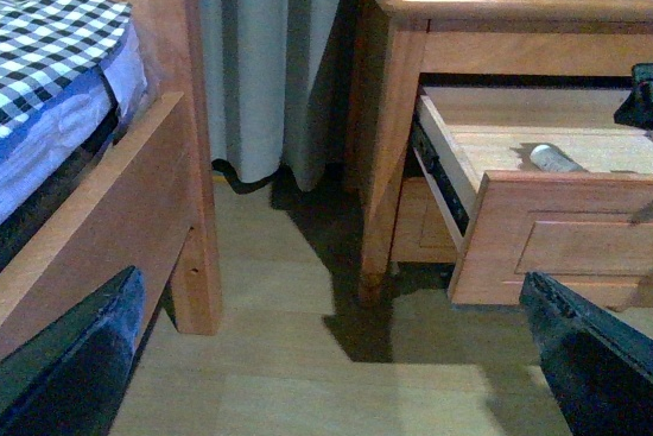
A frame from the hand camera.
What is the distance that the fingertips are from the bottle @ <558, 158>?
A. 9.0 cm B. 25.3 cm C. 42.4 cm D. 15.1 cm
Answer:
C
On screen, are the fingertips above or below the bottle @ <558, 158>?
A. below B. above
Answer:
A
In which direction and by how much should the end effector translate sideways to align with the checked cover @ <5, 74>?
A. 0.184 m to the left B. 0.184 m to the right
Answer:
A
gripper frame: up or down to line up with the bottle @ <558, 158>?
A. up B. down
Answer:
B
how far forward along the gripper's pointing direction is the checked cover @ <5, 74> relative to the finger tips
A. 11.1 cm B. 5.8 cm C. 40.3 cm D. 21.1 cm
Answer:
D
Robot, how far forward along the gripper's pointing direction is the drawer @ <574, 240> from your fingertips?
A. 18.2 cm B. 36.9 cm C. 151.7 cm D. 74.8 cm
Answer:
A
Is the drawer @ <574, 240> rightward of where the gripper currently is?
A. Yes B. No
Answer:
A
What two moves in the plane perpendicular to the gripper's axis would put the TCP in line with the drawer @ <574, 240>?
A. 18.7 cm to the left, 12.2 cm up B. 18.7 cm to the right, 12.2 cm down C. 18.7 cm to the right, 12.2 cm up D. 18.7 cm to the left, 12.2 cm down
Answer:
B
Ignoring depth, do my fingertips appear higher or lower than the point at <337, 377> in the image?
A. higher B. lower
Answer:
A
